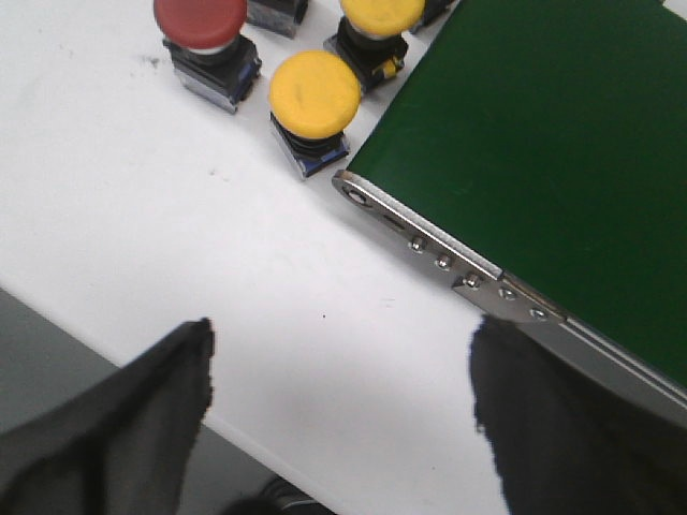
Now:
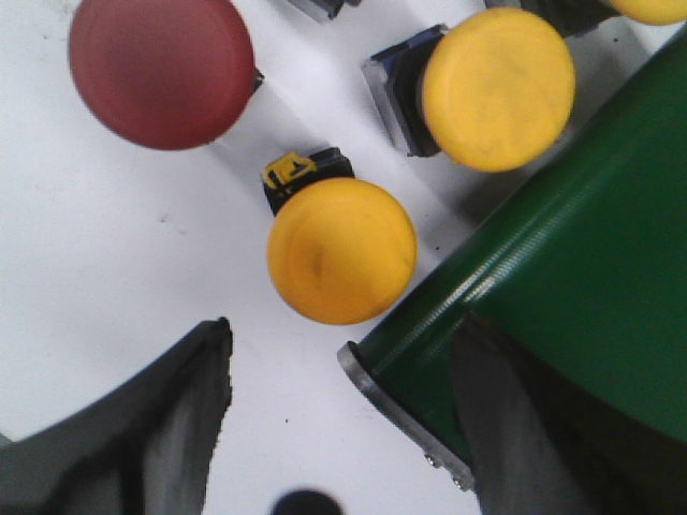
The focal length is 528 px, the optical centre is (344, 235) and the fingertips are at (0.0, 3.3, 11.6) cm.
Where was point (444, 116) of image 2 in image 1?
[351, 4]
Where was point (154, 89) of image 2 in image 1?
[195, 9]
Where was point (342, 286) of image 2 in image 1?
[316, 105]
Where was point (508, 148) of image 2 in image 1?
[393, 16]
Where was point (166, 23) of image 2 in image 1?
out of view
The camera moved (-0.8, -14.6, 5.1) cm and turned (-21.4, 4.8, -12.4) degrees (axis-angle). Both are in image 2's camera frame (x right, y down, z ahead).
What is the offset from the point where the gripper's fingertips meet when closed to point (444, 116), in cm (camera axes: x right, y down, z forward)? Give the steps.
Same point in image 1: (351, 4)
Lens distortion: small
Without the rotation = (351, 4) rotated by (21.4, -4.8, 12.4) degrees = (392, -286)
Shift in y = -286 − 116 = -402 px
Pixels from centre = -286 − 235 = -521 px
Depth = (focal length × move down − pixels from centre × move ahead) / shift = (528 × (-14.6) − (-521) × 5.1) / (-402) = (-7708.8 − (-2657.1)) / (-402) = -5051.7 / (-402) = 12.6 cm
Right of the camera = (x − centre x) × depth / focal length = (444 − 344) × 12.6 / 528 = 2.4 cm
Down from the camera = (y − centre y) × depth / focal length = (116 − 235) × 12.6 / 528 = -2.8 cm
From the fingertips = (right, down, depth) − fingertips = (2.4, -2.8, 12.6) − (0.0, 3.3, 11.6) = (2.4, -6.1, 1.0) cm
If I closed now, would that point be between the fingertips? no
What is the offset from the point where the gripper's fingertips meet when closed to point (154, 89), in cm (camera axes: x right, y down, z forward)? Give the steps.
Same point in image 1: (195, 9)
Lens distortion: small
Without the rotation = (195, 9) rotated by (21.4, -4.8, 12.4) degrees = (188, -344)
Shift in y = -344 − 89 = -433 px
Pixels from centre = -344 − 235 = -579 px
Depth = (focal length × move down − pixels from centre × move ahead) / shift = (528 × (-14.6) − (-579) × 5.1) / (-433) = (-7708.8 − (-2952.9)) / (-433) = -4755.9 / (-433) = 11.0 cm
Right of the camera = (x − centre x) × depth / focal length = (154 − 344) × 11.0 / 528 = -4.0 cm
Down from the camera = (y − centre y) × depth / focal length = (89 − 235) × 11.0 / 528 = -3.0 cm
From the fingertips = (right, down, depth) − fingertips = (-4.0, -3.0, 11.0) − (0.0, 3.3, 11.6) = (-4.0, -6.3, -0.6) cm
If I closed now, would that point be between the fingertips? no
